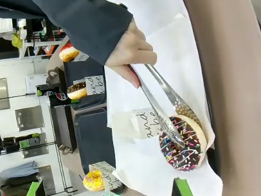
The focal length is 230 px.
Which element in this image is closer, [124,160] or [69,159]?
[124,160]

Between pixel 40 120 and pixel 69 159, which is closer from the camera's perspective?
pixel 69 159

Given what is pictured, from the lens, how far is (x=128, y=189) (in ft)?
2.008

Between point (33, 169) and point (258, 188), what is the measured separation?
4.449 m

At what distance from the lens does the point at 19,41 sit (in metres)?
3.009

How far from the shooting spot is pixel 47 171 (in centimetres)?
431.2

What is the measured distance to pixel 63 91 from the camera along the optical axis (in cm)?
100.1

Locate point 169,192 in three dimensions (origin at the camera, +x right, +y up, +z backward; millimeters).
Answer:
(79, -179, -418)

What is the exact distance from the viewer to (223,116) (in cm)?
33.4

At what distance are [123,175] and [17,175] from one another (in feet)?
13.562

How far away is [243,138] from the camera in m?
0.304

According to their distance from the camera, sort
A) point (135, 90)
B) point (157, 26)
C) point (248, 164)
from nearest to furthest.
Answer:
point (248, 164), point (157, 26), point (135, 90)

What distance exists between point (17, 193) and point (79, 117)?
3834 mm

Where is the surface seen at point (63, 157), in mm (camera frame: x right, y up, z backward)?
(-361, -319, -1195)

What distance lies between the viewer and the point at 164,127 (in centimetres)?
38.3

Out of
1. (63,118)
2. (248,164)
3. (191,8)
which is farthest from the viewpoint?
(63,118)

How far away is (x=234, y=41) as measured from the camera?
0.302 meters

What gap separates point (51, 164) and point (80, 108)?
157.46 inches

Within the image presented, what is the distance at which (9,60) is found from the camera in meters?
4.054

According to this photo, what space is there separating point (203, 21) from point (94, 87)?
0.387m

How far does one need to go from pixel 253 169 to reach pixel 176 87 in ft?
0.589

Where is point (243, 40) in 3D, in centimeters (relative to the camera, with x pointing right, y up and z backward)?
(15.6, 8.0, -28.8)

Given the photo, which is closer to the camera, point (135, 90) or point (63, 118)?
point (135, 90)
